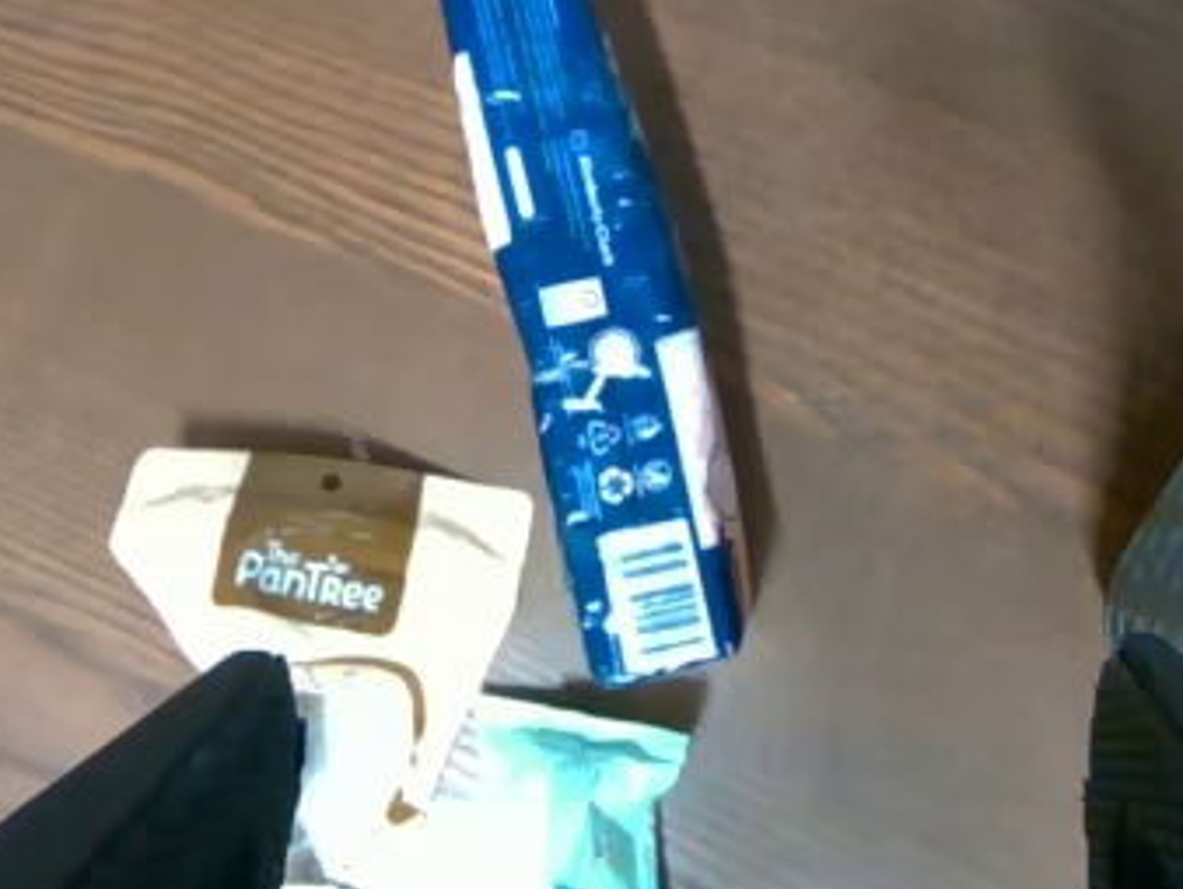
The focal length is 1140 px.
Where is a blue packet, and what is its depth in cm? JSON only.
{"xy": [575, 222], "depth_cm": 40.6}
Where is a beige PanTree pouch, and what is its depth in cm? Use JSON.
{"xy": [334, 561], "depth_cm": 42.6}
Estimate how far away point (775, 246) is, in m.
0.467
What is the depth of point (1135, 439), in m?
0.439
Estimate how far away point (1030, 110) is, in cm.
46.4
